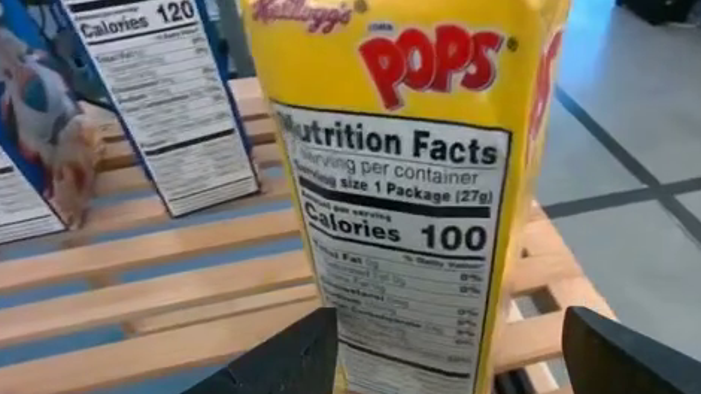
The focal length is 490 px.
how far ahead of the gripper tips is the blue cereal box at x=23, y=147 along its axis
0.088 m.
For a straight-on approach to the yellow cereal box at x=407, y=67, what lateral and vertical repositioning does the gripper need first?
Left 0.011 m; up 0.056 m.
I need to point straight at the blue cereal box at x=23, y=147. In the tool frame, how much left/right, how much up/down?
Left 0.159 m; up 0.029 m.
